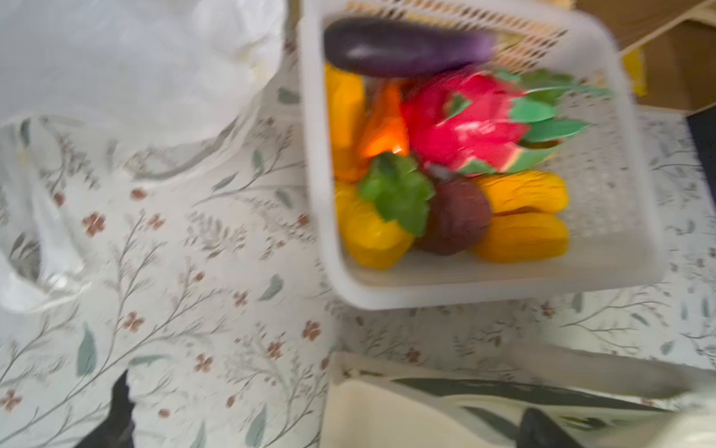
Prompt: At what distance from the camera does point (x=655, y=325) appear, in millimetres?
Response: About 528 millimetres from the camera.

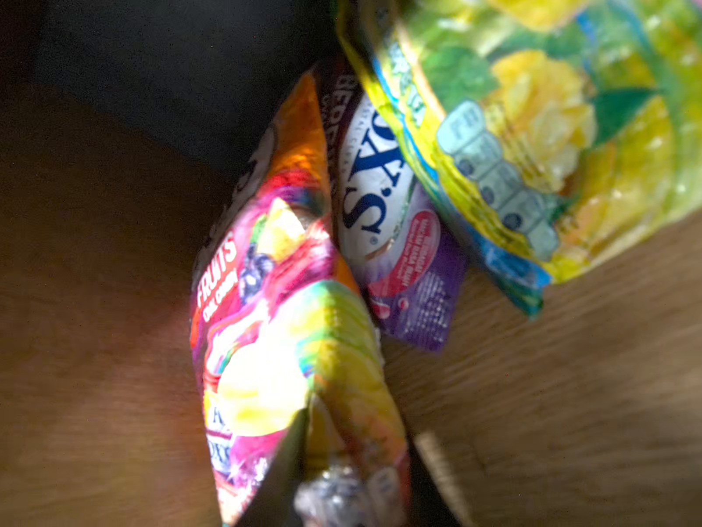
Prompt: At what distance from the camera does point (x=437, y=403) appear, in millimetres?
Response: About 96 millimetres from the camera.

